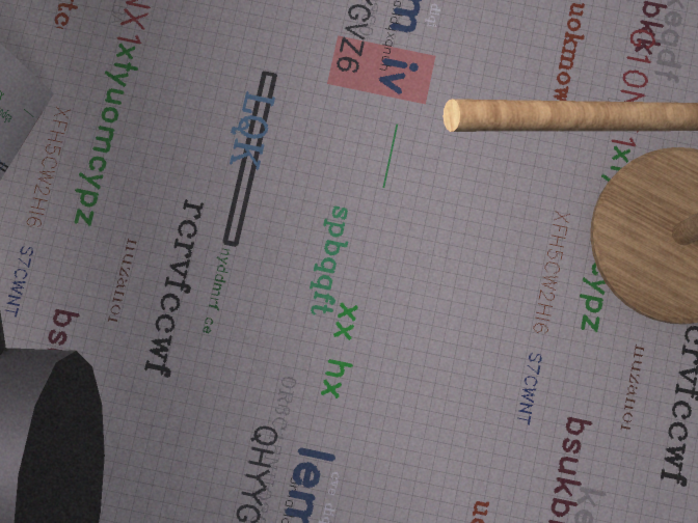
(1) please estimate depth for the spot at (273, 264)
Solution: About 0.641 m.
(2) In this picture, how far from the camera is the spot at (358, 85)?
Solution: About 0.655 m from the camera.
(3) Camera distance of the spot at (624, 474)?
Solution: 0.620 m from the camera.
(4) Tell me how far into the scene the spot at (673, 196) sits, measured from the camera.
Solution: It's about 0.627 m away.
